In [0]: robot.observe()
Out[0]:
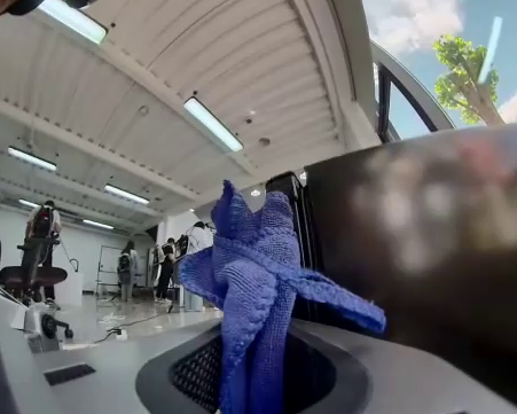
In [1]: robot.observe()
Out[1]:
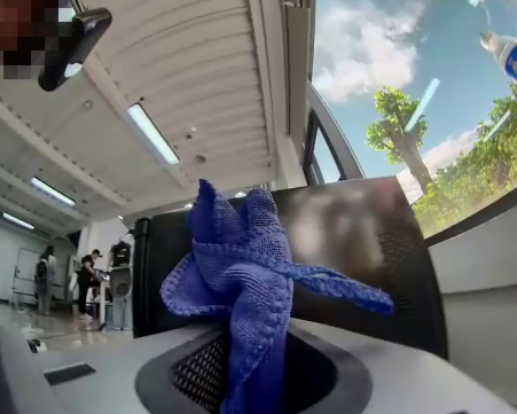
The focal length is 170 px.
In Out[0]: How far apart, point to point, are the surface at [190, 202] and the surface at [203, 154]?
1.97 meters.
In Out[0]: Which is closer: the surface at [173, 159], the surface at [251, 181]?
The surface at [173, 159].
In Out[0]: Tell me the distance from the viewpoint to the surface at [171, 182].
4.09 meters.
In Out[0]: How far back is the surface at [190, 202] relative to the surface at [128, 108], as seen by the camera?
2.73 meters.
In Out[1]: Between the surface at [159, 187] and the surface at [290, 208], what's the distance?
4.31 meters.
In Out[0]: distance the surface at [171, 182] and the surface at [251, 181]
2.01 meters.
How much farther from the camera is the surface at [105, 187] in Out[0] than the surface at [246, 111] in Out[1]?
0.71 meters.
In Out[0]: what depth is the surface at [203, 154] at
3.43 meters.
